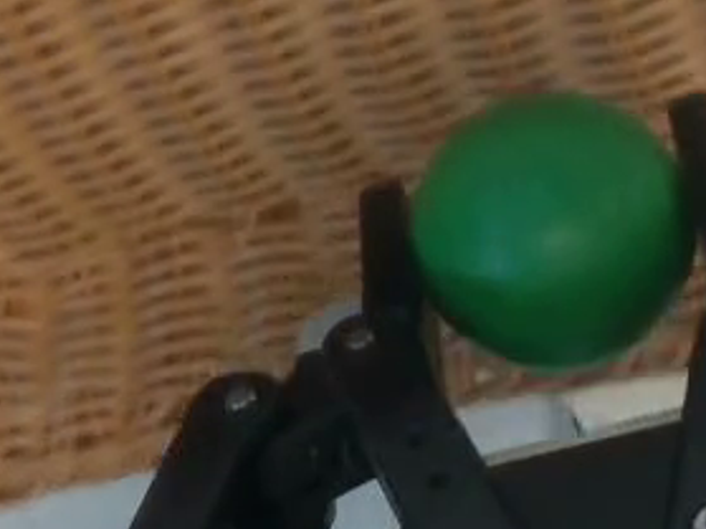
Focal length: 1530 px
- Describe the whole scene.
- A woven, tan wicker surface fills most of the view. In front of it, a black gripper with jointed fingers has a shiny green ball between its jaws. Some pale surfaces show along the bottom, below the wicker.
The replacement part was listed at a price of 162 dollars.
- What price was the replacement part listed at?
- 162 dollars
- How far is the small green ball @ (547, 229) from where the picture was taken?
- 19cm
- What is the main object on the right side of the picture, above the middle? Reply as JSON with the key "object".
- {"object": "green ball"}
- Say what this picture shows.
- A black robot gripper has a smooth green ball between its jaws, in front of a woven wicker surface.
